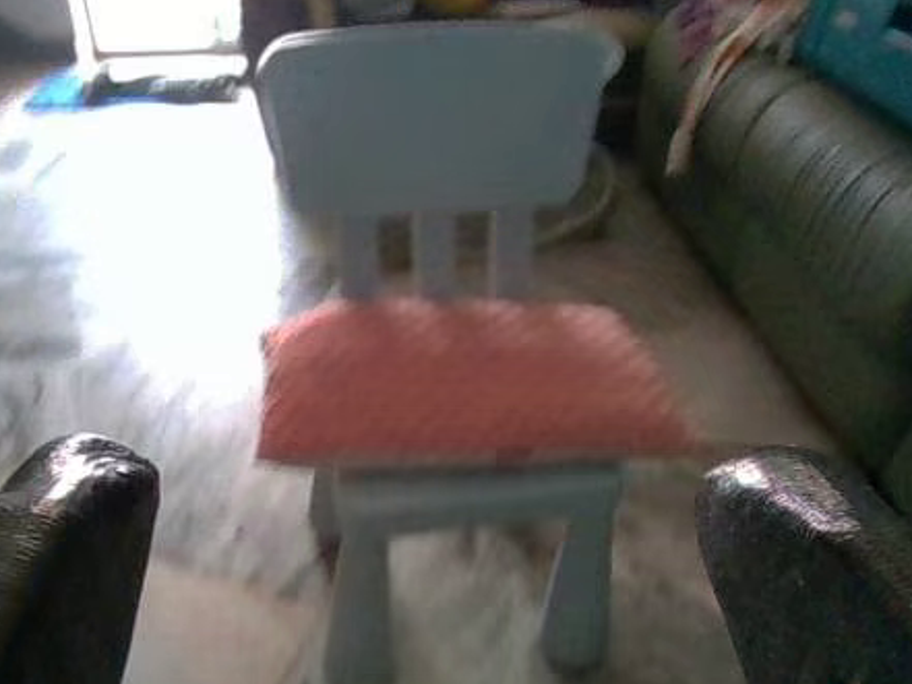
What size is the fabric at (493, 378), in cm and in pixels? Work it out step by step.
True size ≈ 39.2 cm
Edges: (268, 383), (661, 375)
Size in pixels = √((661 − 268)² + (383 − 375)²) = 393 px
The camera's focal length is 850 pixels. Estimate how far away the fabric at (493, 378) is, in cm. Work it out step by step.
Distance from the camera = focal length × true size / size in pixels = 850 × 39.2 / 393 = 84.8 cm
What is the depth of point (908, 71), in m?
1.108
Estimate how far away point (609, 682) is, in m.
0.957
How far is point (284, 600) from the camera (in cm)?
105.3
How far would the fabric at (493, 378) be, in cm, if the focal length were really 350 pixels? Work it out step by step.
Distance from the camera = focal length × true size / size in pixels = 350 × 39.2 / 393 = 34.9 cm
